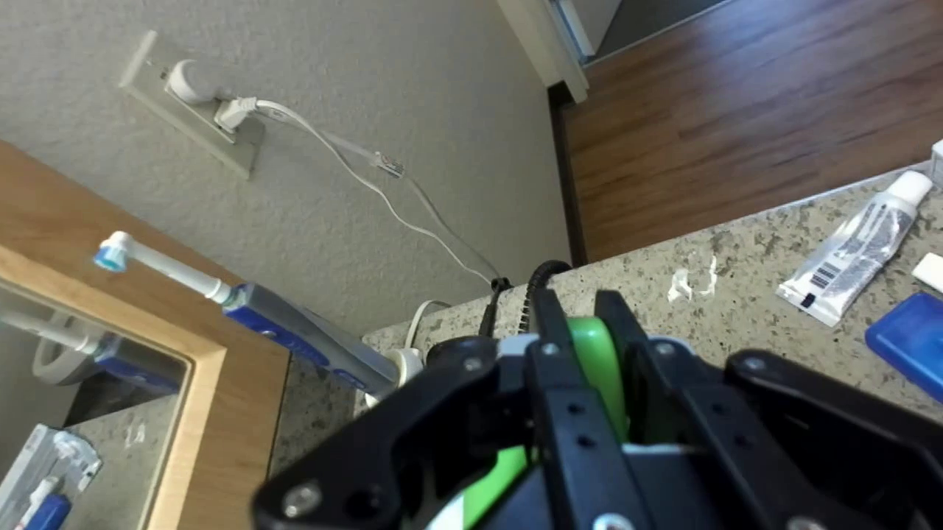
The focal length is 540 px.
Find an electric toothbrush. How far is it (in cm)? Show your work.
Pixel: (253, 306)
Endpoints: (244, 325), (262, 286)
Size in the image = √((262 - 244)² + (325 - 286)²) = 43 px
Real size ≈ 2.6 cm
Distance = focal length × real size / size in the image = 540 × 2.6 / 43 = 32.7 cm
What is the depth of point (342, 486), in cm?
8.5
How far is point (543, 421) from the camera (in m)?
0.095
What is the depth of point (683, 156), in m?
1.596
